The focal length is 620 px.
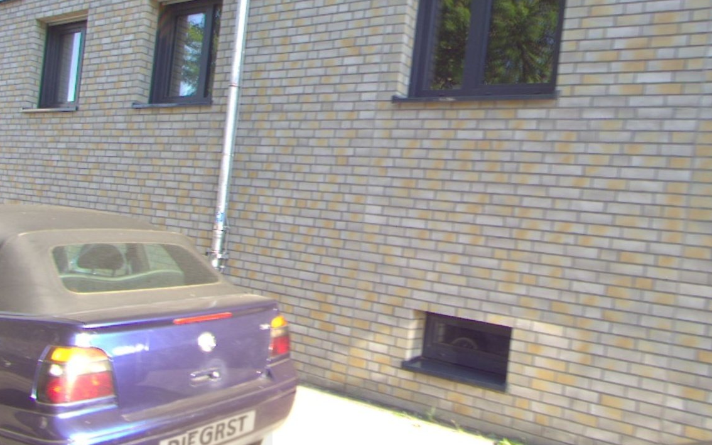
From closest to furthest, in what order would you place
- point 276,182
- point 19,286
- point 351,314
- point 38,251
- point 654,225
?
point 19,286 → point 38,251 → point 654,225 → point 351,314 → point 276,182

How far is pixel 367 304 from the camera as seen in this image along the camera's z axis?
5329mm

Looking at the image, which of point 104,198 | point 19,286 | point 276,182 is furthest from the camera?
point 104,198

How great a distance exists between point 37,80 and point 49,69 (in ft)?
0.75

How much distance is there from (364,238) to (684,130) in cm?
265

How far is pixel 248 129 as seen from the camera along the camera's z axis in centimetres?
639

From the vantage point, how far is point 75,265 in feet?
10.3

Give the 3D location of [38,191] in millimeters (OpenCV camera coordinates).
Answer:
(-4307, -390, 8929)

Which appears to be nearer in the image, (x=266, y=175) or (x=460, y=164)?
(x=460, y=164)

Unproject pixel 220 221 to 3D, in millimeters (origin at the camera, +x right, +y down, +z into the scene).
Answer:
(-1347, -6, 6400)

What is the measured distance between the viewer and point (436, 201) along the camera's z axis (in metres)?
5.02

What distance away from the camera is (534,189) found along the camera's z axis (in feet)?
14.9

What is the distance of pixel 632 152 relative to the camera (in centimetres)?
416

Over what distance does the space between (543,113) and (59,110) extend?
728 centimetres

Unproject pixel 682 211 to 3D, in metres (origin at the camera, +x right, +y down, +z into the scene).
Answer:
(2.16, -0.07, 3.94)

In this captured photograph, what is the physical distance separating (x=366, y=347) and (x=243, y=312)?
224cm

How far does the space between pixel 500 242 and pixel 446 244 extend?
47cm

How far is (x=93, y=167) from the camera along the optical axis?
8.09 meters

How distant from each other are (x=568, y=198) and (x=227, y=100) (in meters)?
3.78

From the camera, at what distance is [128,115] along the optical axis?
7.74 m

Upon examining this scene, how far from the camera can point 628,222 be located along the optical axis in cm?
414

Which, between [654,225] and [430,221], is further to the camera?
[430,221]

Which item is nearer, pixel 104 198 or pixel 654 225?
pixel 654 225
